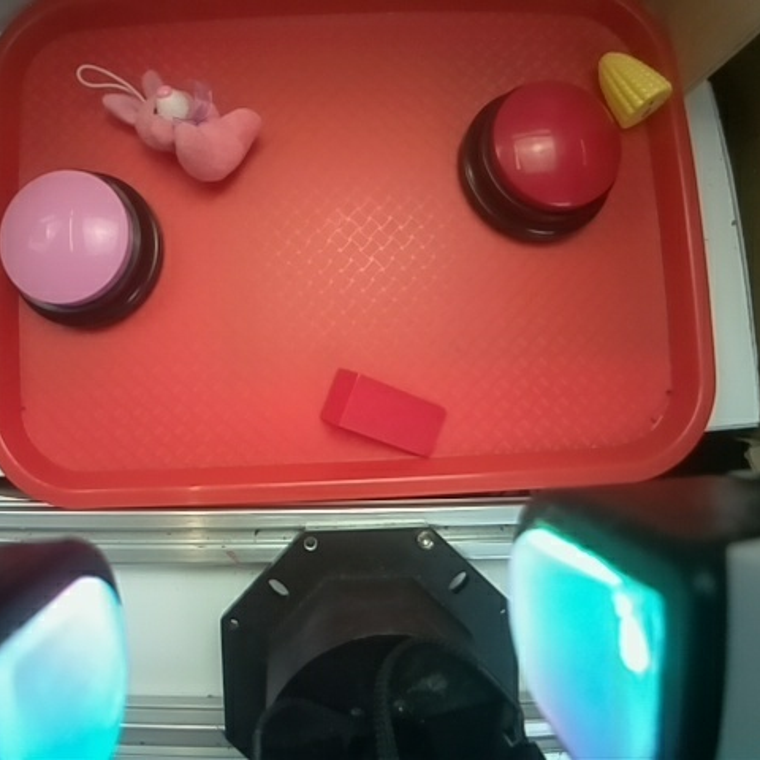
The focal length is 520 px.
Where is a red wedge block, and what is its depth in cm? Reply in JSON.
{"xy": [383, 412], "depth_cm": 28.4}
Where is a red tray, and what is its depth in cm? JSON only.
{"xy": [319, 477], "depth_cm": 28.5}
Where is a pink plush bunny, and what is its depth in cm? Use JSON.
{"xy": [198, 130], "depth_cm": 26.6}
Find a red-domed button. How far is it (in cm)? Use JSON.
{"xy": [547, 151], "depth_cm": 26.8}
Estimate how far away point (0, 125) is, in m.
0.284
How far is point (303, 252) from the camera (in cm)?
29.6
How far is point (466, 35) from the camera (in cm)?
30.3
